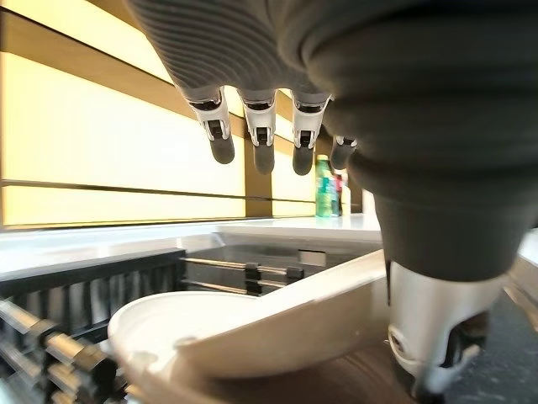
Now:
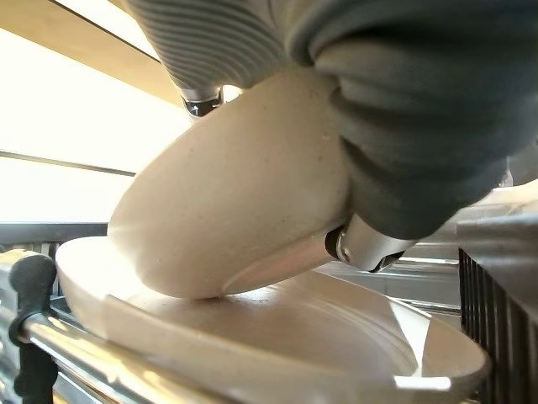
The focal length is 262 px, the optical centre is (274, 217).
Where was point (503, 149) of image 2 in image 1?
on the gripper
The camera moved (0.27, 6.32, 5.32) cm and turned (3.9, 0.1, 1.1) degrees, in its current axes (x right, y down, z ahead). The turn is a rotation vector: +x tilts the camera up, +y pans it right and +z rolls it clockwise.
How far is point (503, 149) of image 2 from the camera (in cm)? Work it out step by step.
Same point in image 1: it moves with the camera, so can't triangulate
Estimated depth ≈ 5.5 cm
